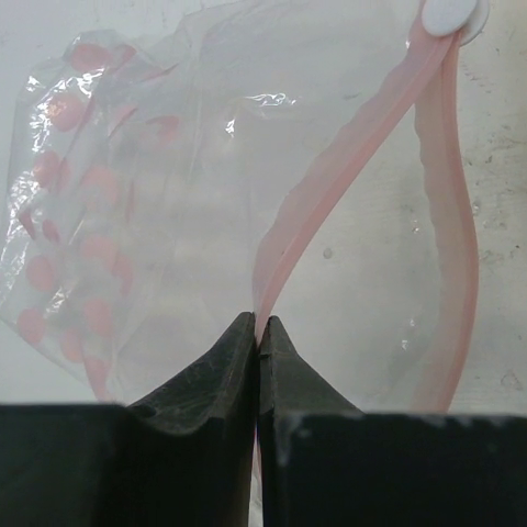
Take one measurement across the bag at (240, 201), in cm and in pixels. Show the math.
Actual span ≈ 35.8 cm
Edges: (7, 196), (469, 206)
Apparent span = √((469 - 7)² + (206 - 196)²) = 462 px
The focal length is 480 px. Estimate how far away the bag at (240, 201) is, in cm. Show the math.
Depth = focal length · actual span / apparent span = 480 · 35.8 / 462 = 37.2 cm
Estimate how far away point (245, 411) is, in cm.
10.0
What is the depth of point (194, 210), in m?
0.356
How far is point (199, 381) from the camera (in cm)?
8.9
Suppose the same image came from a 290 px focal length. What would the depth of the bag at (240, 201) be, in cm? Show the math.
Depth = focal length · actual span / apparent span = 290 · 35.8 / 462 = 22.5 cm
